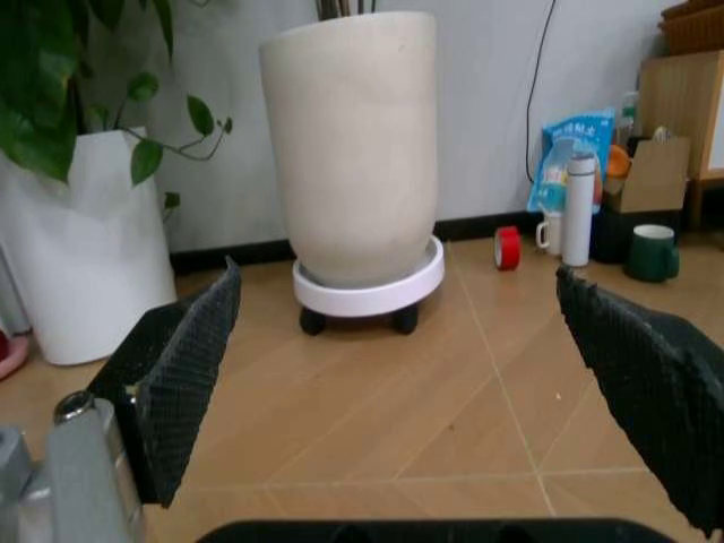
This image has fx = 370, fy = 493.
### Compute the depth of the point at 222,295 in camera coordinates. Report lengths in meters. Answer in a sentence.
The camera sees the point at 222,295 at a depth of 0.104 meters.

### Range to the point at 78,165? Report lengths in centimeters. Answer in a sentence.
The z-distance from the camera to the point at 78,165 is 81.9 centimeters.

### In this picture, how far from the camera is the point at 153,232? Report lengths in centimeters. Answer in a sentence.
The point at 153,232 sits 101.6 centimeters from the camera.

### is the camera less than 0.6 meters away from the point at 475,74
No.

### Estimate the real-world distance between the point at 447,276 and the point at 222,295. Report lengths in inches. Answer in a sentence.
The estimated distance from the point at 222,295 to the point at 447,276 is 40.1 inches.

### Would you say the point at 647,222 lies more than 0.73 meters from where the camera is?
Yes.

